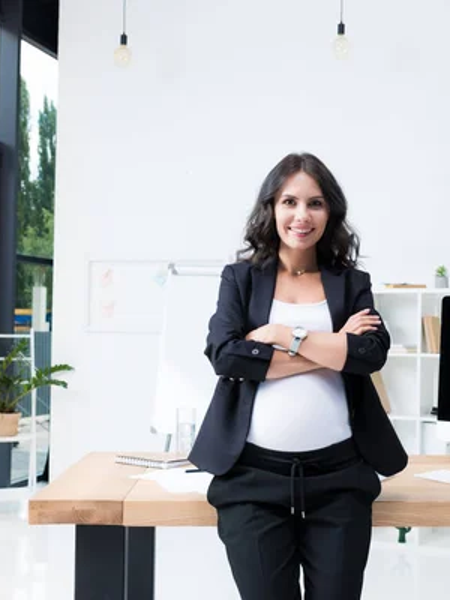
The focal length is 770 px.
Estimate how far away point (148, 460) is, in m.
2.270
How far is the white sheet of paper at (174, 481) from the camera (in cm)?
204.9
